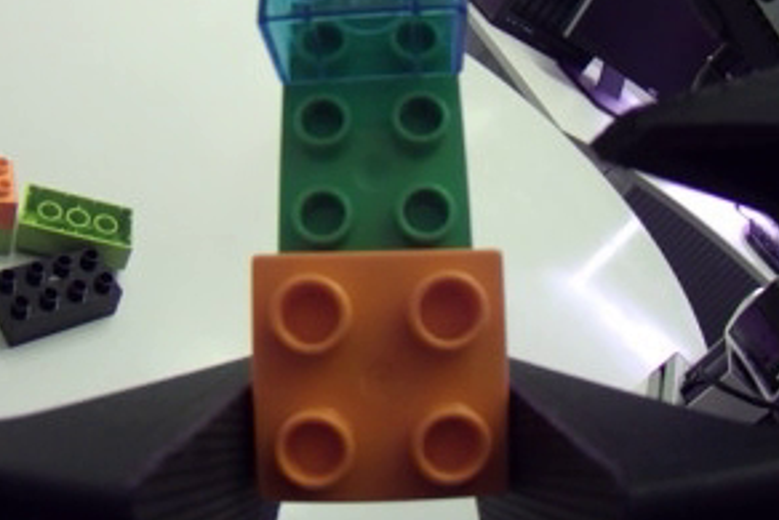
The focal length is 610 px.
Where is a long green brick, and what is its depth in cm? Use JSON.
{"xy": [369, 142], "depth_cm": 9.6}
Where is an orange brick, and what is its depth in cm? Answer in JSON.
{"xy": [382, 361], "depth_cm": 8.2}
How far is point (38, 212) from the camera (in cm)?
28.0
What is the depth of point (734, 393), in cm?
42.7
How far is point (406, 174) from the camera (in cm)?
9.5
